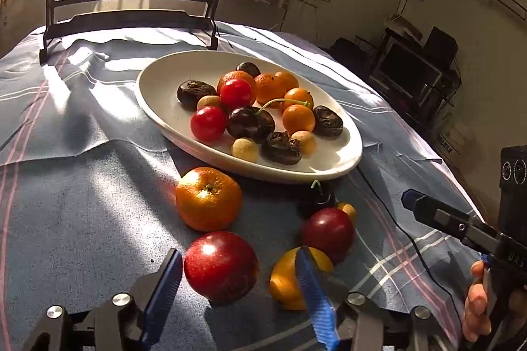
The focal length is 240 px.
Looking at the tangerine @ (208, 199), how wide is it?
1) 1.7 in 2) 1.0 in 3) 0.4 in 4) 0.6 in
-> 1
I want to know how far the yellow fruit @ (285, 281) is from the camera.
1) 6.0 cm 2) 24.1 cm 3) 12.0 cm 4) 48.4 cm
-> 3
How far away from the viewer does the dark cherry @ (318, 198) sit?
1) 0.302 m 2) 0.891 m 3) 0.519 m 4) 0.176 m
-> 4
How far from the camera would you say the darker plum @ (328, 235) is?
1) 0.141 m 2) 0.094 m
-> 1
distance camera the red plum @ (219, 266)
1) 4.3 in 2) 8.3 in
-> 1
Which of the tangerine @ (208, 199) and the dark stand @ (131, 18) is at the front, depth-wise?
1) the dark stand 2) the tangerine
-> 2
